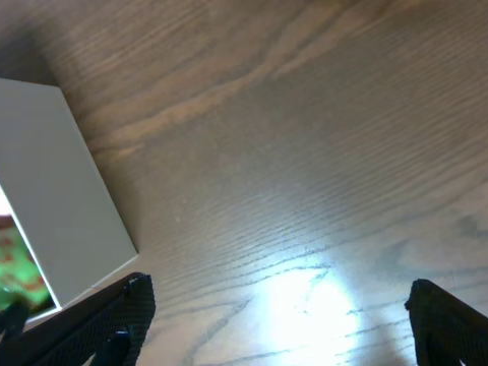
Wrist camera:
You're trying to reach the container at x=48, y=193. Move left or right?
Left
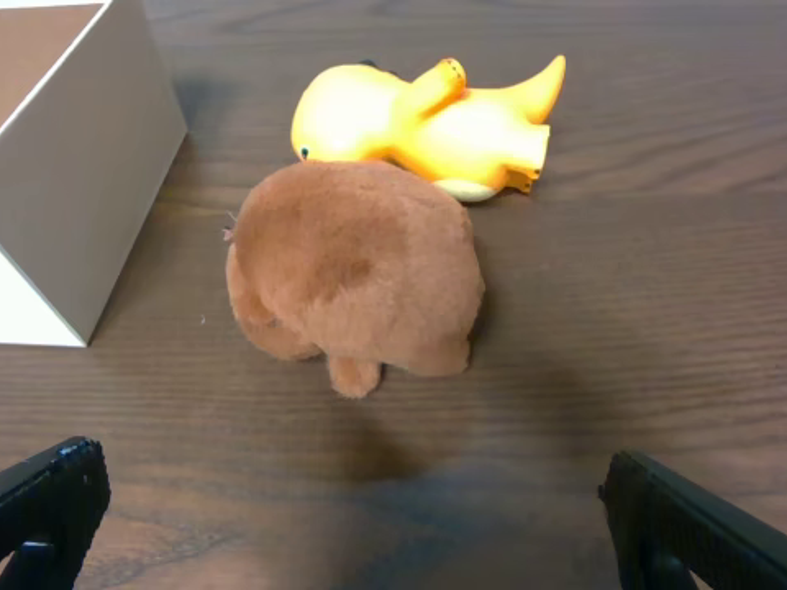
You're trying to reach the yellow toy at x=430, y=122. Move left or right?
Right
